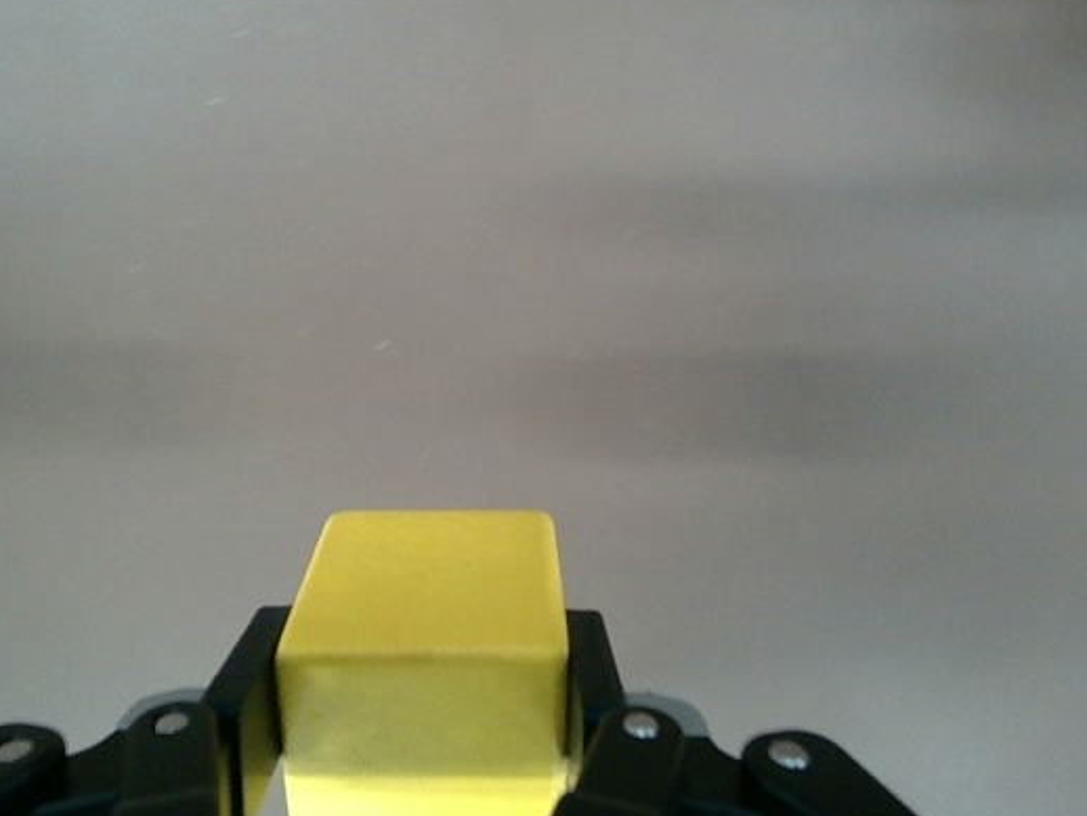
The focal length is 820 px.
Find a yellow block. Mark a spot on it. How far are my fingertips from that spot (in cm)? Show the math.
Where the fingertips would meet: pixel (434, 655), depth ~ 16.4 cm
Yellow block: pixel (424, 640), depth ~ 13.4 cm
Ahead = object depth - fingertip depth = 13.4 - 16.4 = -3.0 cm
Right of the fingertips ~ 0.0 cm
Down from the fingertips ~ -1.3 cm
Straight-line distance = sqrt(ahead**2 + right**2 + down**2) = sqrt((-3.0)**2 + 0.0**2 + (-1.3)**2) = 3.3 cm
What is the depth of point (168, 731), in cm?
11.3
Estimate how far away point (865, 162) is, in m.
0.40
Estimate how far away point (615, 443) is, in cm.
45.6
